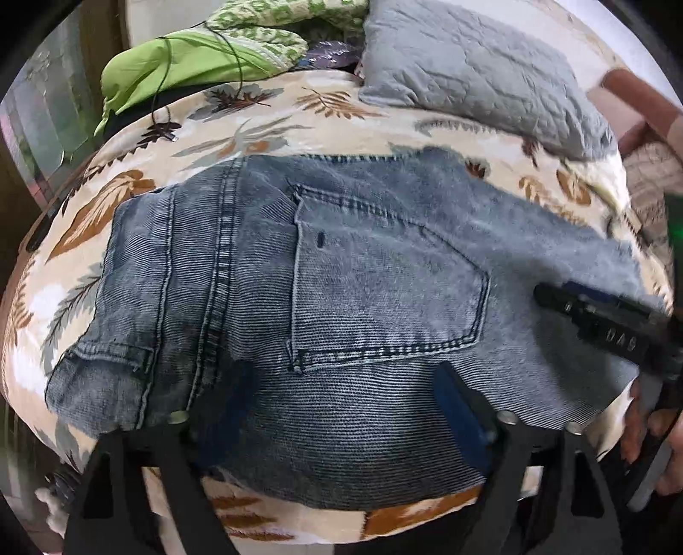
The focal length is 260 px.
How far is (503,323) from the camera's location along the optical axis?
14.1 cm

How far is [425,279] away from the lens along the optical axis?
14.4 centimetres

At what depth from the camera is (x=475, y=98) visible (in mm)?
336

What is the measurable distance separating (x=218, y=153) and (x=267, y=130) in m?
0.071

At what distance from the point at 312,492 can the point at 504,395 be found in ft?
0.351

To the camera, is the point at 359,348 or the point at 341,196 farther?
the point at 341,196

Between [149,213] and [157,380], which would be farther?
[149,213]

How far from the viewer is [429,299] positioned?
0.449 ft

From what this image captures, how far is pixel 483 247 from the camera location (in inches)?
6.90

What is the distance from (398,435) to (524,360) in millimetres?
95

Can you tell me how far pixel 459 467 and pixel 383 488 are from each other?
0.116 ft

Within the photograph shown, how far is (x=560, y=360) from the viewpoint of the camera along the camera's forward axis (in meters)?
0.131

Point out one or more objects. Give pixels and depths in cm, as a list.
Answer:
- pants (342, 299): 11.9 cm
- bed (265, 128): 28.0 cm
- back pocket (384, 290): 12.9 cm

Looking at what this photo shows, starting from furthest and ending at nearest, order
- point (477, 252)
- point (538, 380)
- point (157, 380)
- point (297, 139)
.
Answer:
point (297, 139), point (477, 252), point (538, 380), point (157, 380)

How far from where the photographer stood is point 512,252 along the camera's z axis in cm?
18.0

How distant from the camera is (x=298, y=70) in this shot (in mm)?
401

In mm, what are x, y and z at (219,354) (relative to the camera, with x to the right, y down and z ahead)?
(-55, 28, 108)

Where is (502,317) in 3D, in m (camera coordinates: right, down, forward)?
(0.103, 0.015, 0.143)
